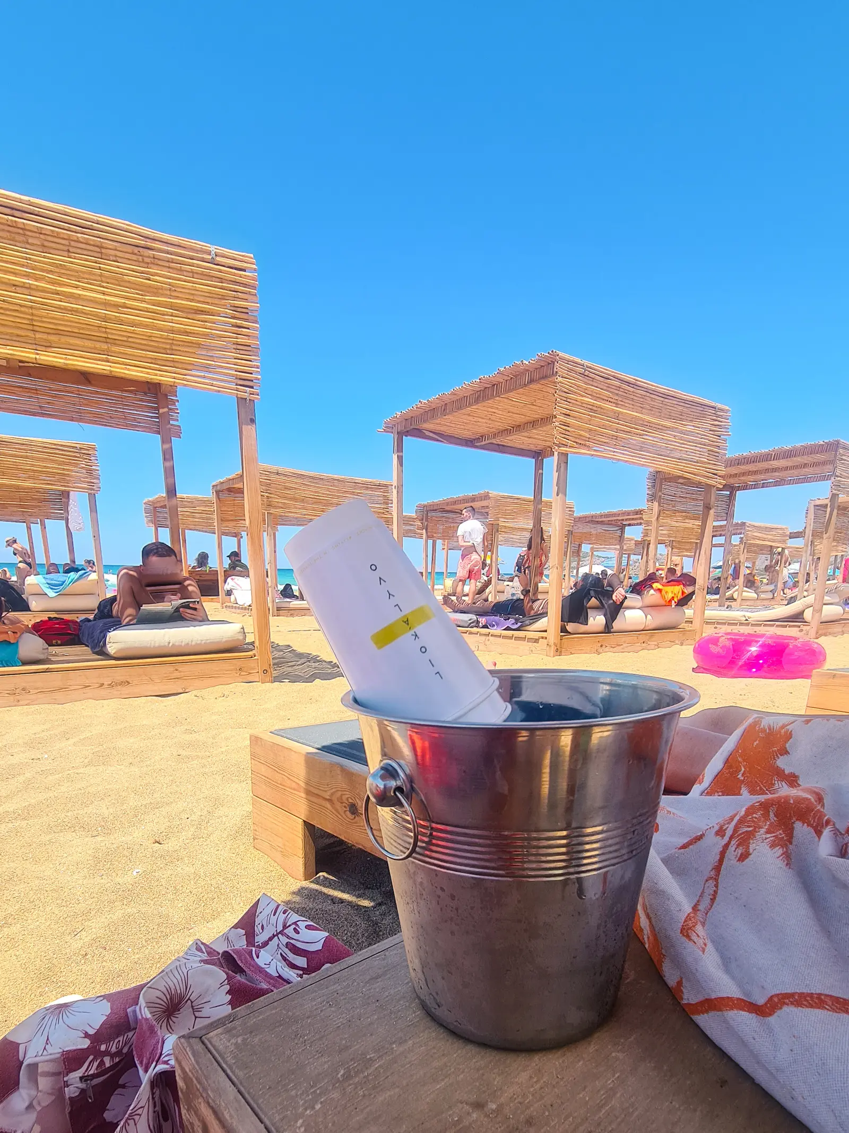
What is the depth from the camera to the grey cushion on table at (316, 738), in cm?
186.3
